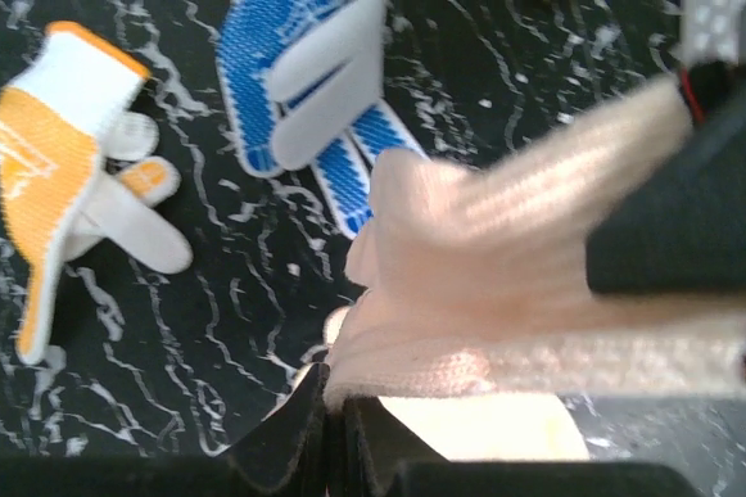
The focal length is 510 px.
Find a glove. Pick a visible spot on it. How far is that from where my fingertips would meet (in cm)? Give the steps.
Where the fingertips would meet: pixel (335, 376), depth ≈ 14.9 cm
Glove: pixel (58, 118), depth ≈ 29.8 cm
Forward = object depth - fingertip depth = 29.8 - 14.9 = 14.9 cm
Right of the fingertips ≈ -16.7 cm
Down from the fingertips ≈ -13.5 cm
Total distance = √(forward² + right² + down²) = √(14.9² + (-16.7)² + (-13.5)²) = 26.1 cm
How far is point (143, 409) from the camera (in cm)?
31.9
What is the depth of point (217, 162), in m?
0.32
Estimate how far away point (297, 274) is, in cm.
31.3
